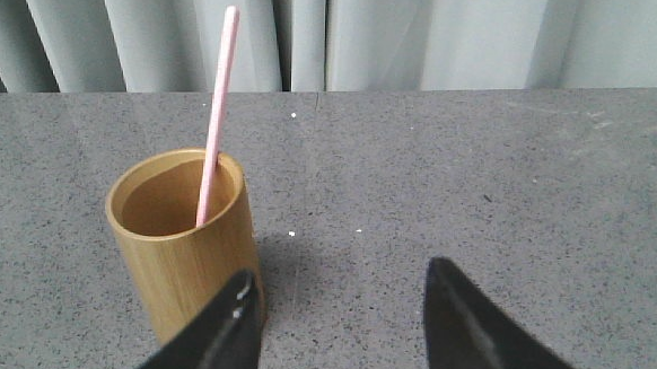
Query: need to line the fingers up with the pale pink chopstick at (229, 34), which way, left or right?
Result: Left.
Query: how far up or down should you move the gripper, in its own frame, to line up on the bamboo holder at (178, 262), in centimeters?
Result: 9.4cm down.
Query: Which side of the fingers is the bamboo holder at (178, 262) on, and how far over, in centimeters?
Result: 9.2cm left.
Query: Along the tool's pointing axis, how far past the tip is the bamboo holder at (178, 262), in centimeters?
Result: 16.9cm.
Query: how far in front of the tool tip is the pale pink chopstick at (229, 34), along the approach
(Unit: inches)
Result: 9.8in.
